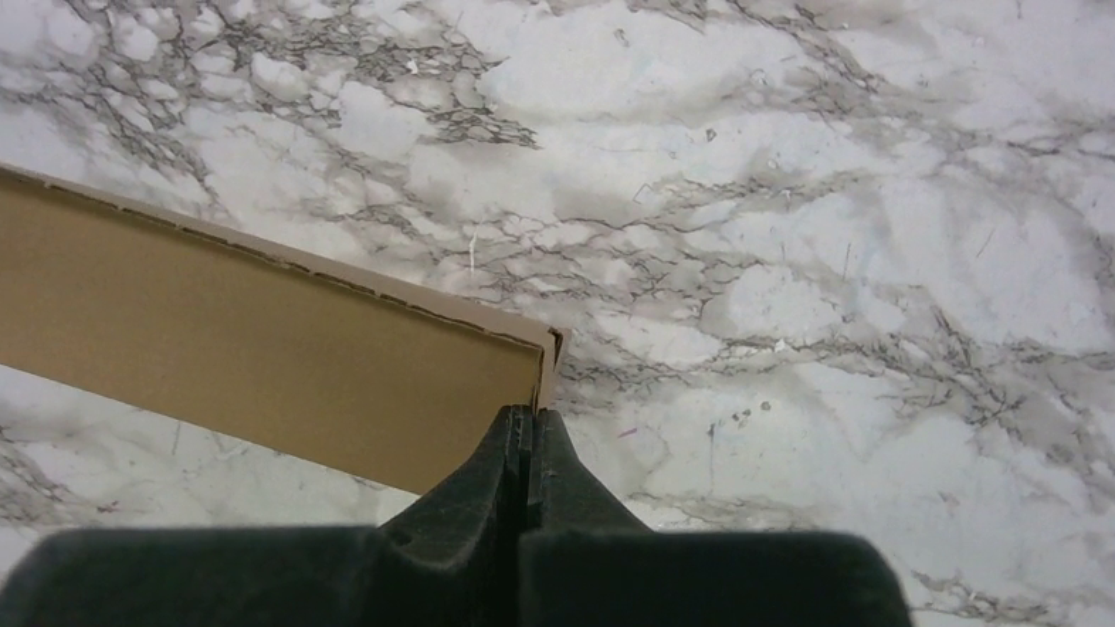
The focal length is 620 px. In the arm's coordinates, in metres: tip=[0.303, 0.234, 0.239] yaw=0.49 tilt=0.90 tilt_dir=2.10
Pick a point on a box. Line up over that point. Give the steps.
Box: pixel (355, 369)
Spot straight below the gripper: (568, 386)
Offset right in the picture ≈ -0.061 m
Offset up in the picture ≈ 0.012 m
Picture right, in the arm's axes = (cos(yaw), sin(yaw)) = (cos(0.49), sin(0.49)) = (0.882, 0.471)
Picture up, in the arm's axes = (-sin(yaw), cos(yaw)) = (-0.471, 0.882)
Move = offset right * picture right + offset up * picture up = -0.061 * (0.882, 0.471) + 0.012 * (-0.471, 0.882) = (-0.059, -0.018) m
Goal = tip + move = (0.303, 0.234) + (-0.059, -0.018) = (0.244, 0.216) m
Distance to move = sqrt((-0.059)^2 + (-0.018)^2) = 0.062 m
Lined up already (within 0.02 m)? 0.062 >= 0.02, so no
